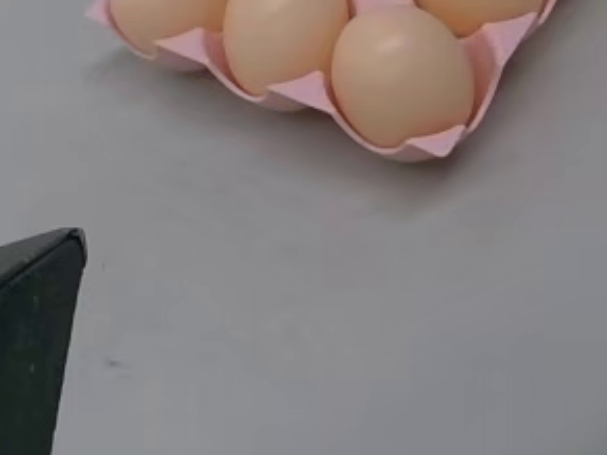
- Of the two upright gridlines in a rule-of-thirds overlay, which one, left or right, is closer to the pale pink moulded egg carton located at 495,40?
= right
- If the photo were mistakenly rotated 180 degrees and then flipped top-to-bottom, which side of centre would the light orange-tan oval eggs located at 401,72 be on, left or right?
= left
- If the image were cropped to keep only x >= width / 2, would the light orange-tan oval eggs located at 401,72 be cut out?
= no
